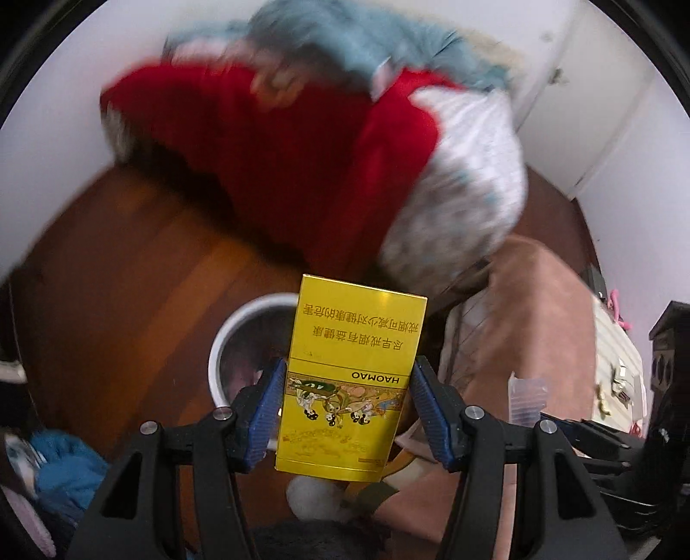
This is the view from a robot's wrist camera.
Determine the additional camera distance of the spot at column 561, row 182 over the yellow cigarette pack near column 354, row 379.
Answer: 164.2 centimeters
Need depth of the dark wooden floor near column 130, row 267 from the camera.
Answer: 65.2 centimeters
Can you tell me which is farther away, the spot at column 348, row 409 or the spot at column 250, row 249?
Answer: The spot at column 250, row 249
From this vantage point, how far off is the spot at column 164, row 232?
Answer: 74.1 centimeters
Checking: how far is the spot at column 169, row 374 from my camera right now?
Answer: 55.5 centimeters
